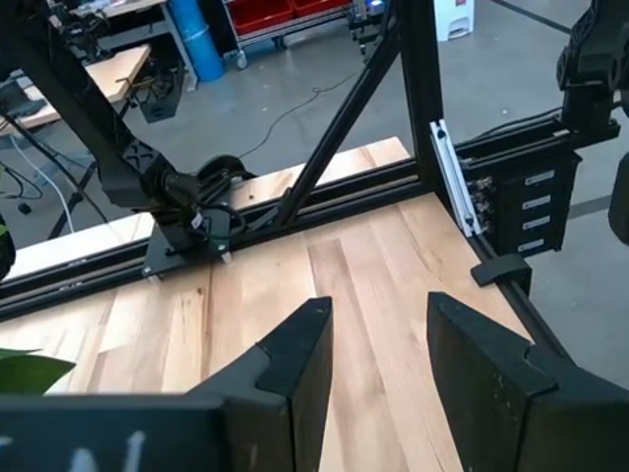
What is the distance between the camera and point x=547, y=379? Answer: about 6.0 cm
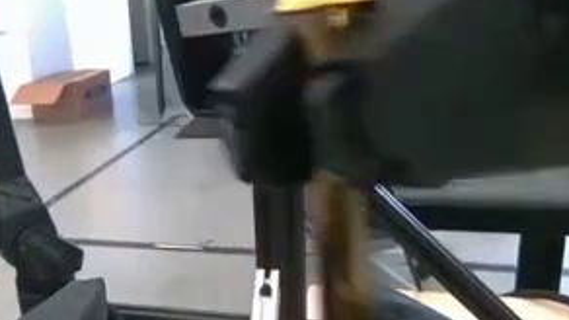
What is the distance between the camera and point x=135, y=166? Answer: about 411.9 cm
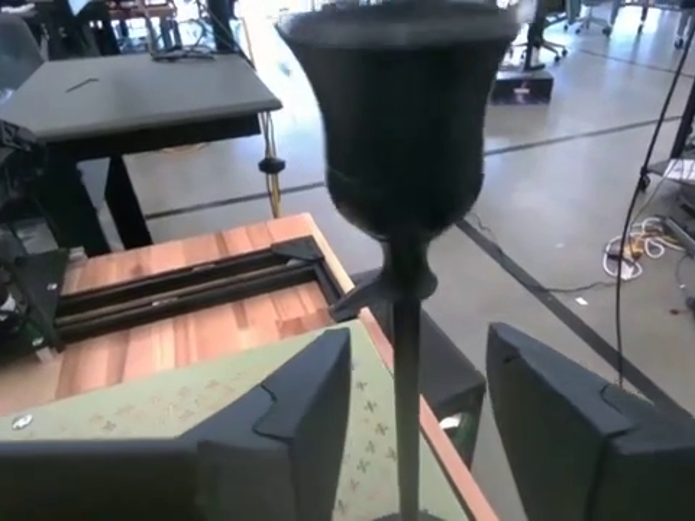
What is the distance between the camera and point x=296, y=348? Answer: about 29.9 cm
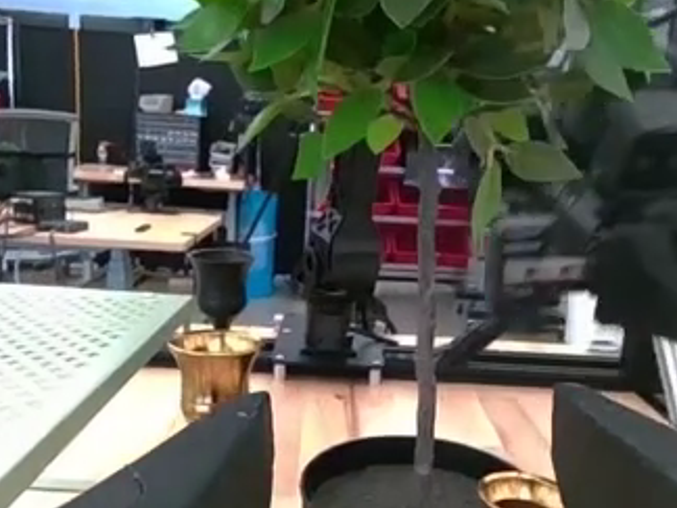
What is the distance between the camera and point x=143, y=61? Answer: about 480.1 cm
